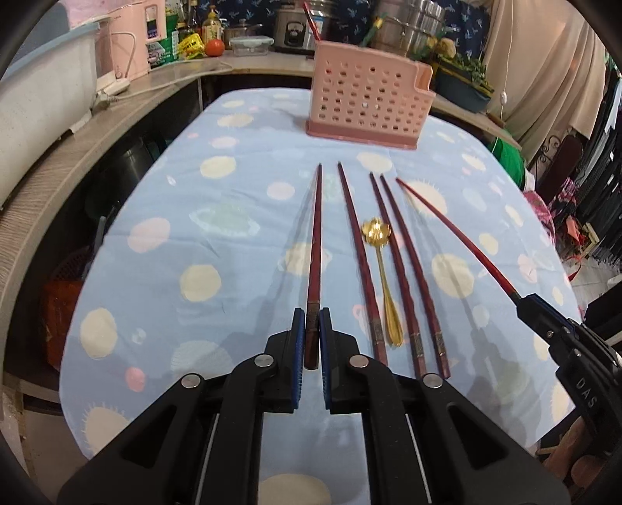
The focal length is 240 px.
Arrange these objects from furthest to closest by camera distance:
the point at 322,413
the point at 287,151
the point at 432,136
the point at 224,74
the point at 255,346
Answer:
the point at 224,74
the point at 432,136
the point at 287,151
the point at 255,346
the point at 322,413

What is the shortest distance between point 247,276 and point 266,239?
0.040m

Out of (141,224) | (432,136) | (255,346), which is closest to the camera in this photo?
(255,346)

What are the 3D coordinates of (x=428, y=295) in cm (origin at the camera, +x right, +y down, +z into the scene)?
(10.2, 3.7, 18.9)

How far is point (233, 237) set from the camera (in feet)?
0.668

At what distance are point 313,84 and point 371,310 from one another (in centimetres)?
29.2

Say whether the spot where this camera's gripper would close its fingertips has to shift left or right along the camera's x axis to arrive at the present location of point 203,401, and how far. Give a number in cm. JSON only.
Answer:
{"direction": "left", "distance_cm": 3.3}

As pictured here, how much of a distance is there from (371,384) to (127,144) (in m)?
0.591

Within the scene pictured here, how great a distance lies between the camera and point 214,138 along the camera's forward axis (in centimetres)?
30.2

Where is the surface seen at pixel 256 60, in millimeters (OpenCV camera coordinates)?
(-169, -583, 541)

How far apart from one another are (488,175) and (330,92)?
0.338m

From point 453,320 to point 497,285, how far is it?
88mm

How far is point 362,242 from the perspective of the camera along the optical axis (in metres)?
0.215

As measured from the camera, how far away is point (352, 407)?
6.3 cm

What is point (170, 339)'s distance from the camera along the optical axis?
0.145m

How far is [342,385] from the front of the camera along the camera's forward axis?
2.69 inches

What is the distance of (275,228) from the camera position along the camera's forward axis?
21.5 cm

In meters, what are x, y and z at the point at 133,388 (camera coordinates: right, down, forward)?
(-0.130, 0.099, 0.116)

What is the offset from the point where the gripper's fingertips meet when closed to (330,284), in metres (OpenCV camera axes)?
(0.015, -0.009, 0.058)

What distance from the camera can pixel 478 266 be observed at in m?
0.219

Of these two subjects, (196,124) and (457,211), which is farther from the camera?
(196,124)

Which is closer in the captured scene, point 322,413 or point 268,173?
point 322,413

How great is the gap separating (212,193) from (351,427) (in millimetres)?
247

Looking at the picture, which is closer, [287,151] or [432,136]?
[287,151]

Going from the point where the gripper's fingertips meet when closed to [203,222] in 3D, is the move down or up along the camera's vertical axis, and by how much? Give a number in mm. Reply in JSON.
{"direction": "up", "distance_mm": 63}

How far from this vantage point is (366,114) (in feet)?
0.967

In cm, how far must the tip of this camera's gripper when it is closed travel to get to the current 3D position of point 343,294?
6.0
